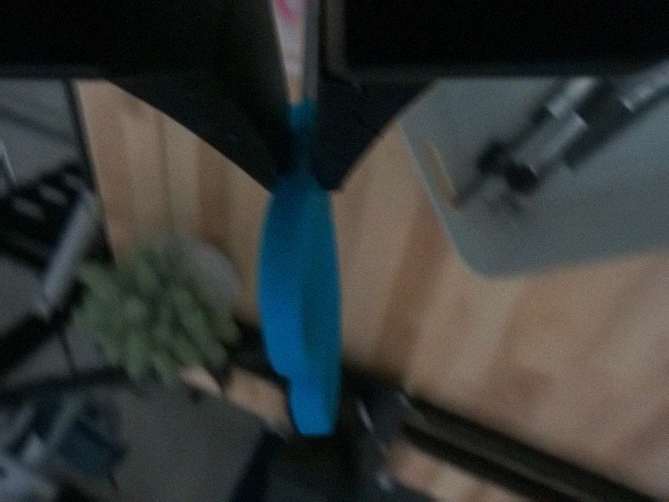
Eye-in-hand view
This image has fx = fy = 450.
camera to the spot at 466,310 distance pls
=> 42.3 cm
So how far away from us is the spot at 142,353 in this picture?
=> 42.3 cm
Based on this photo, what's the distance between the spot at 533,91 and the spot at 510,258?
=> 11.2 cm
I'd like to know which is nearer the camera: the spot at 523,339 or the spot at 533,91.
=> the spot at 533,91
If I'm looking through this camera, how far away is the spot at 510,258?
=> 30.3 cm
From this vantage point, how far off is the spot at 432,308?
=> 43.8 cm
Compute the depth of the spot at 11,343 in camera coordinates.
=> 49.8 cm
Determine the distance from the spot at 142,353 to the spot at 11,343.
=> 19.1 cm
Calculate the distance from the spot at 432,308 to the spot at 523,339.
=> 8.7 cm
